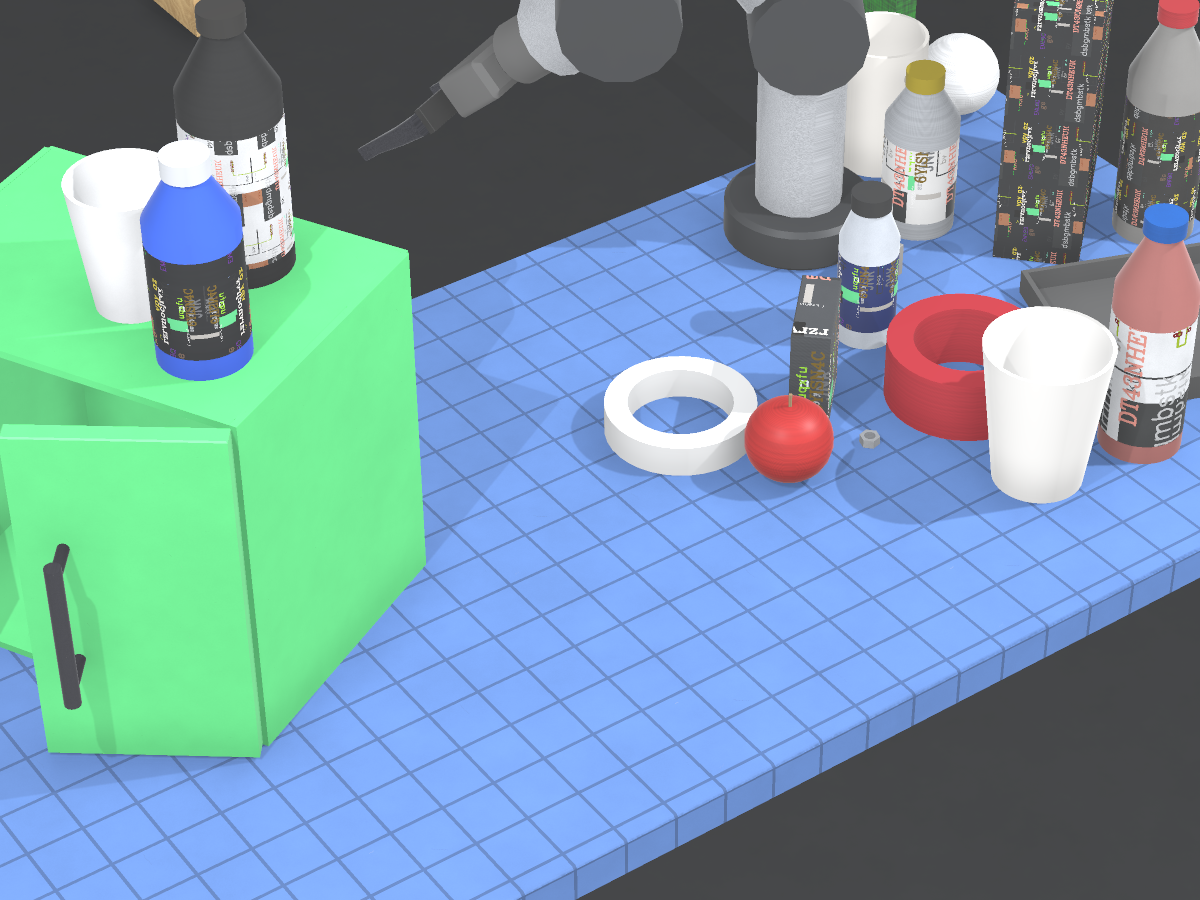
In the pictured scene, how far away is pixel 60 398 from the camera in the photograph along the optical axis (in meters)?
2.156

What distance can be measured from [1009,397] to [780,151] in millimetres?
341

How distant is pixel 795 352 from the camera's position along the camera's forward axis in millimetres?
2179

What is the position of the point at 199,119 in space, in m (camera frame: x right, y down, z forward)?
(-0.239, -0.197, 1.857)

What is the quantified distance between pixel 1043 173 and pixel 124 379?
804mm

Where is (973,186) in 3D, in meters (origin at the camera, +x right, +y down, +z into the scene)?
(0.298, -0.210, 2.478)

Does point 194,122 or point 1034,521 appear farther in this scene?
point 1034,521

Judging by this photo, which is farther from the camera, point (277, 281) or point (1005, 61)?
point (1005, 61)

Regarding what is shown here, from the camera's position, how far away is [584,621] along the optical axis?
206.8cm

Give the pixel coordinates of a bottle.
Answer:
(240, 133)

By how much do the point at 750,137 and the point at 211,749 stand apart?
241.6cm

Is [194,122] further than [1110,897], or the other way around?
[1110,897]

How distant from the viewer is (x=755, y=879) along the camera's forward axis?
10.341 feet

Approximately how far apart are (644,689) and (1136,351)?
16.75 inches

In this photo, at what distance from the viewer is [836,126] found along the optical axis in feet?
7.695

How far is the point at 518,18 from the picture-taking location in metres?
2.216

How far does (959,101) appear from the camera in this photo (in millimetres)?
2527

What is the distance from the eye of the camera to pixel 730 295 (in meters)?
2.362
